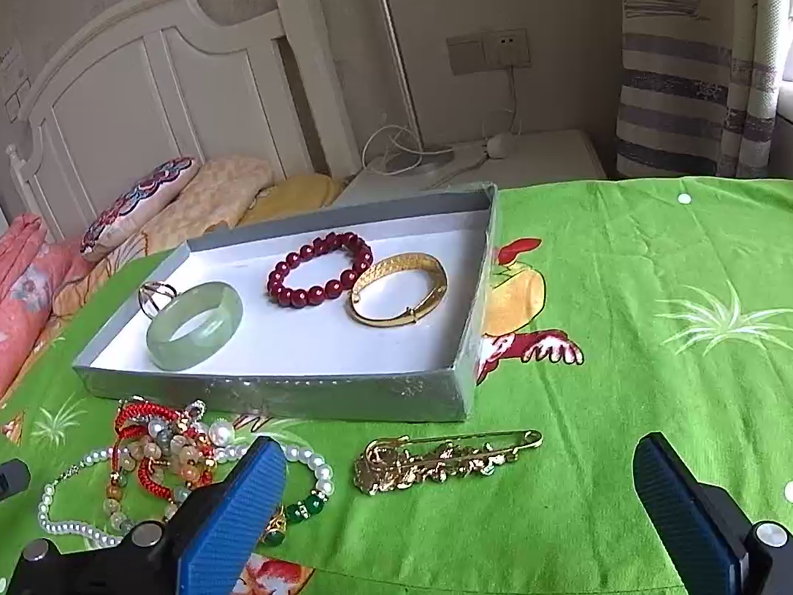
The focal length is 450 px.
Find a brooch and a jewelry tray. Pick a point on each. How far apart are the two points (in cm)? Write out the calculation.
Brooch: pixel (443, 462), depth ≈ 16.8 cm
Jewelry tray: pixel (282, 382), depth ≈ 18.3 cm
Offset across the image ≈ 7.6 cm
Depth offset = 18.3 - 16.8 = 1.5 cm
Distance = sqrt(offset across the image^2 + depth offset^2) = sqrt(7.6^2 + 1.5^2) = 7.7 cm
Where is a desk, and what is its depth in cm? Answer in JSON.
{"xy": [677, 393], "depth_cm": 17.1}
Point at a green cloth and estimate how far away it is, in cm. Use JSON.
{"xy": [677, 349], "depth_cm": 19.0}
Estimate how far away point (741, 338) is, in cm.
18.6
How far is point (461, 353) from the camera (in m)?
0.173
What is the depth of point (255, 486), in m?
0.091
